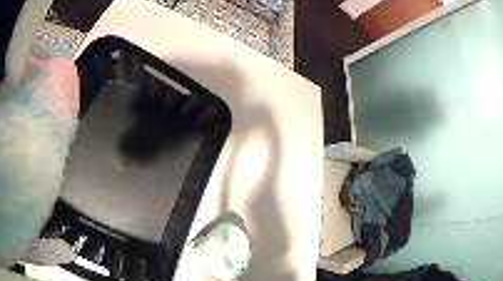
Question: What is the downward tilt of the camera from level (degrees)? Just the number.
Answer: 56

